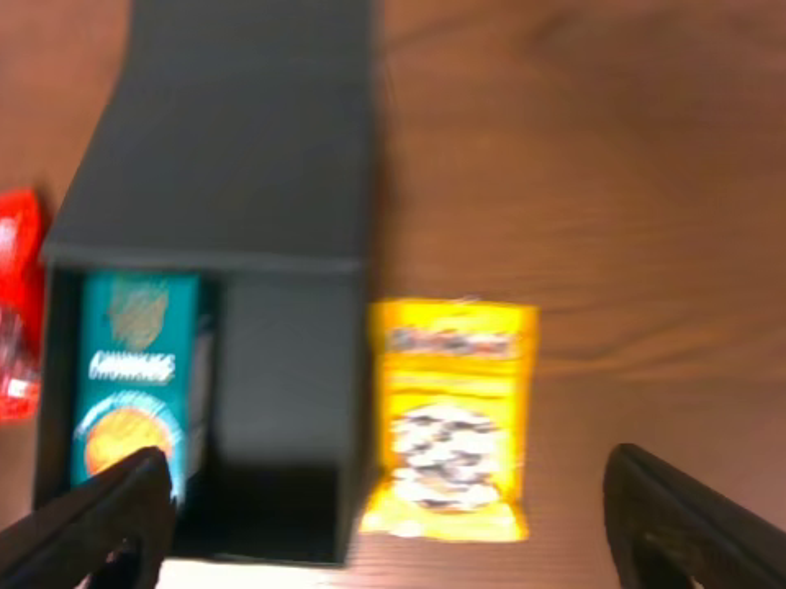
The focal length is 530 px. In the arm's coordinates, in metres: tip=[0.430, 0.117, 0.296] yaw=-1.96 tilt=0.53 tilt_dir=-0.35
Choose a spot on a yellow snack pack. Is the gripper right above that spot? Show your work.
Yellow snack pack: pixel (442, 416)
Where the gripper would land: (391, 383)
Error right in the picture ≈ 0.036 m
Error up in the picture ≈ -0.023 m
Picture right, in the arm's axes = (cos(yaw), sin(yaw)) = (cos(-1.96), sin(-1.96)) = (-0.379, -0.925)
Picture up, in the arm's axes = (-sin(yaw), cos(yaw)) = (0.925, -0.379)
Move = error right · picture right + error up · picture up = 0.036 · (-0.379, -0.925) + (-0.023) · (0.925, -0.379) = (-0.035, -0.025) m
Target = tip + move = (0.430, 0.117) + (-0.035, -0.025) = (0.395, 0.092) m
Length of the move = √((-0.035)² + (-0.025)²) = 0.043 m
Lined up (within 0.02 m)? 0.043 ≥ 0.02, so no
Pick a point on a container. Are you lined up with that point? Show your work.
Container: pixel (290, 393)
Where the gripper would land: (391, 383)
Error right in the picture ≈ -0.075 m
Error up in the picture ≈ -0.009 m
Picture right, in the arm's axes = (cos(yaw), sin(yaw)) = (cos(-1.96), sin(-1.96)) = (-0.379, -0.925)
Picture up, in the arm's axes = (-sin(yaw), cos(yaw)) = (0.925, -0.379)
Move = error right · picture right + error up · picture up = -0.075 · (-0.379, -0.925) + (-0.009) · (0.925, -0.379) = (0.020, 0.073) m
Target = tip + move = (0.430, 0.117) + (0.020, 0.073) = (0.450, 0.190) m
Length of the move = √(0.020² + 0.073²) = 0.076 m
Lined up (within 0.02 m)? 0.076 ≥ 0.02, so no
